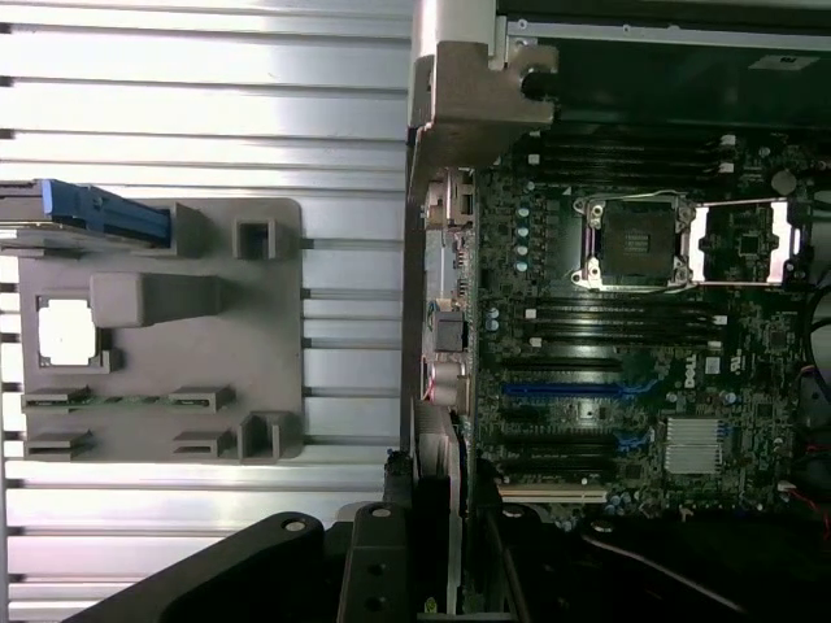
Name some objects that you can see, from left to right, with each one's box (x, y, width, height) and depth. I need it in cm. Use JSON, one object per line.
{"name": "blue black component", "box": [0, 179, 171, 71], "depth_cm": 24.1}
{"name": "silver CPU chip", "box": [38, 299, 61, 67], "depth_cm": 38.4}
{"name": "green computer motherboard", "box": [458, 128, 354, 395], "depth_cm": 39.8}
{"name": "blue black component", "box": [502, 380, 155, 18], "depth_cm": 40.0}

